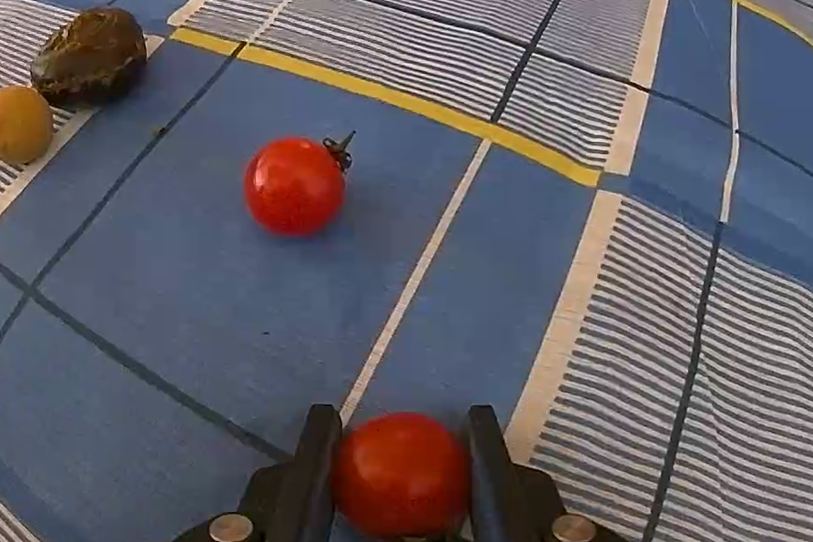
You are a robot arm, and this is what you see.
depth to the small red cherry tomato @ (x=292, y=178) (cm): 13.4
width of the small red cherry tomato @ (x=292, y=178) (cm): 2.5
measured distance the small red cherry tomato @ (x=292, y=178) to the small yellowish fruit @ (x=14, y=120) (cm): 10.1
